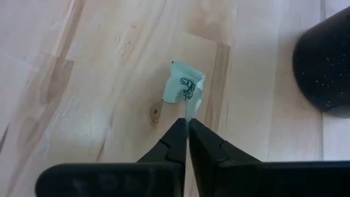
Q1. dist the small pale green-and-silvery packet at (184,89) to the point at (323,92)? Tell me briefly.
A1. ~11.1cm

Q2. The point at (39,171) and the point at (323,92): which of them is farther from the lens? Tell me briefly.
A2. I think the point at (323,92).

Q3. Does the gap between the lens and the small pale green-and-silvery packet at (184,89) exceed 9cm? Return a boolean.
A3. True

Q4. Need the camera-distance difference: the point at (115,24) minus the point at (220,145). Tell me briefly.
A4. Around 5.9cm, I think.

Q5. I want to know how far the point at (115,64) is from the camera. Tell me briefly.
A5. It's roughly 12.5cm from the lens.

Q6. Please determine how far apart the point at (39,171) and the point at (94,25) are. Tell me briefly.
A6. About 10.0cm apart.

